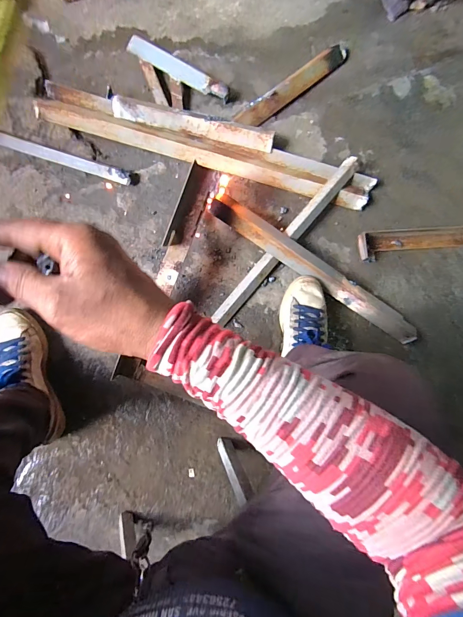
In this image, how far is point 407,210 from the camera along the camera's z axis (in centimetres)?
81.2

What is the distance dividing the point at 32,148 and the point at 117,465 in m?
0.734

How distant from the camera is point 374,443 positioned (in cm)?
19.4

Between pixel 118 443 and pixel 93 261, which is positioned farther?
pixel 118 443

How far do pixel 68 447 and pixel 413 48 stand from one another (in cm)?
129.2

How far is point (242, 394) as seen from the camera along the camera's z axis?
207mm

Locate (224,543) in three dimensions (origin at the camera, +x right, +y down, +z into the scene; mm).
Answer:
(-8, 272, 380)

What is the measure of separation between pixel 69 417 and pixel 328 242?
2.334ft

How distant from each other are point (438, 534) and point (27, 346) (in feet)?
2.346

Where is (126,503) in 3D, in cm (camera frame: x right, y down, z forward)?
(-22.9, 42.3, 71.4)

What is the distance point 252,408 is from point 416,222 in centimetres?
79.9

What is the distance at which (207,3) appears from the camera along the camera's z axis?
0.821 m

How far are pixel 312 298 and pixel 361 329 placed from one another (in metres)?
0.162

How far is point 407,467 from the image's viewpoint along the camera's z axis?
18.8 centimetres

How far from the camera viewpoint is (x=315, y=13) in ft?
2.772

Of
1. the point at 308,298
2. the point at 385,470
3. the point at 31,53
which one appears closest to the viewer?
the point at 385,470

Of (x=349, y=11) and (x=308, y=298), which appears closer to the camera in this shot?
(x=308, y=298)

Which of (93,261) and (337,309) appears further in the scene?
(337,309)

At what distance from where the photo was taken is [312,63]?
2.664ft

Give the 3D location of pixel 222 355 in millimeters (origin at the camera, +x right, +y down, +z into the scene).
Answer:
(-6, 30, 207)

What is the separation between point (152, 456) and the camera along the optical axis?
723 mm

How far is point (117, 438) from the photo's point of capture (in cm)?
72.3

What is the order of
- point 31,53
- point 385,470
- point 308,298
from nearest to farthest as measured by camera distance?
point 385,470 < point 308,298 < point 31,53
